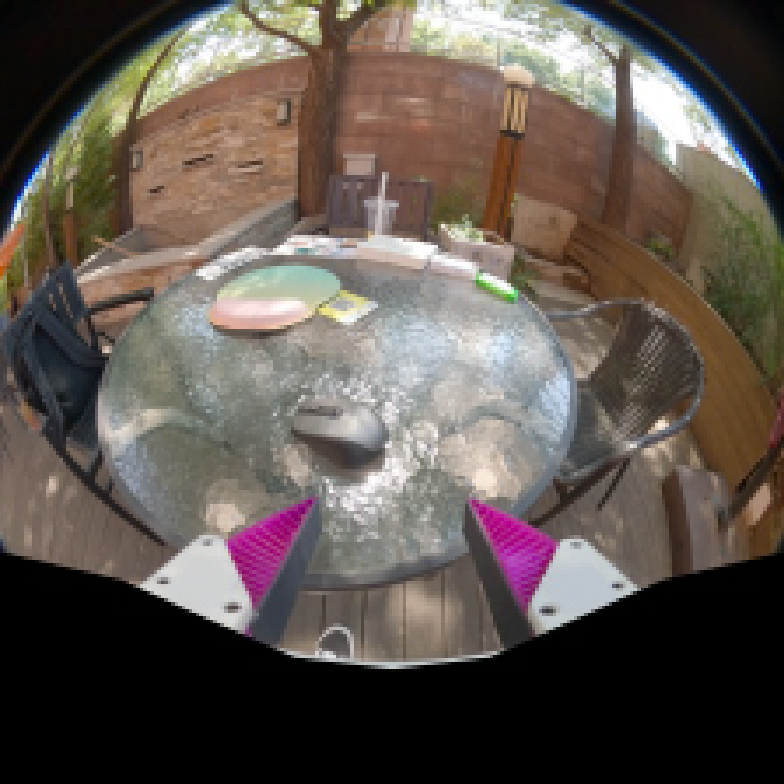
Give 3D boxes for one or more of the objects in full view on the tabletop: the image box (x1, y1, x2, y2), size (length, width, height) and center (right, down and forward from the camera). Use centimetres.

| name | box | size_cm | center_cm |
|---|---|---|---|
| black computer mouse | [290, 399, 388, 469] | [8.6, 5.0, 3.6] | [-4.8, 3.7, 27.5] |

